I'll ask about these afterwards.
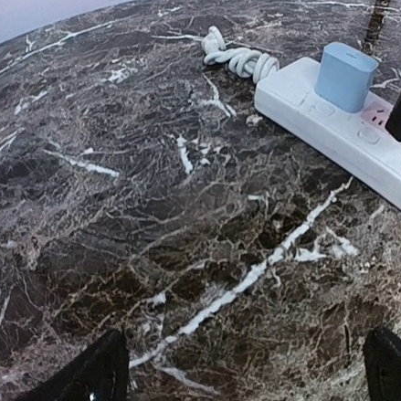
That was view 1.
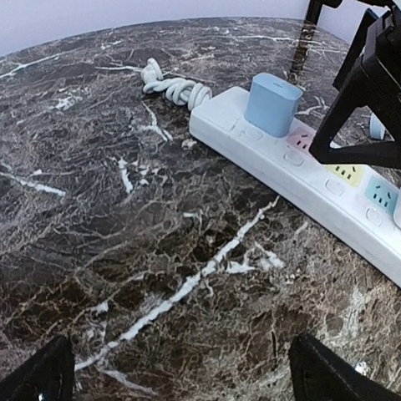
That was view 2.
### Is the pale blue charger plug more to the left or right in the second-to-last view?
Right.

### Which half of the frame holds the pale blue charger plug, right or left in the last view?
Right.

